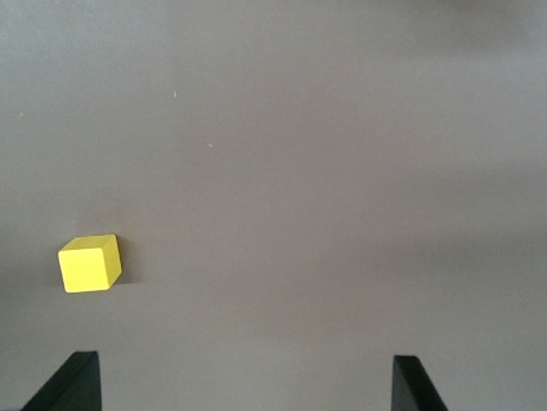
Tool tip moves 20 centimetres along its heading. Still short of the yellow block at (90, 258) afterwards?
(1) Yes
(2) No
1
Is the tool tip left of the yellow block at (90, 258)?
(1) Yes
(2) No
2
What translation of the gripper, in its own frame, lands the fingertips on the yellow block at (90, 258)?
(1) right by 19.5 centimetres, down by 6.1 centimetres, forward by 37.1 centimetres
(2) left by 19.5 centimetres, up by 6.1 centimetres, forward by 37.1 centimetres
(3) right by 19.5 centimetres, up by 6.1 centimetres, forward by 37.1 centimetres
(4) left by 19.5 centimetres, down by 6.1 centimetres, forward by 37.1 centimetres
4
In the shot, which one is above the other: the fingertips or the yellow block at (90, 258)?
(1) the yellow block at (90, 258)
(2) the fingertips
1
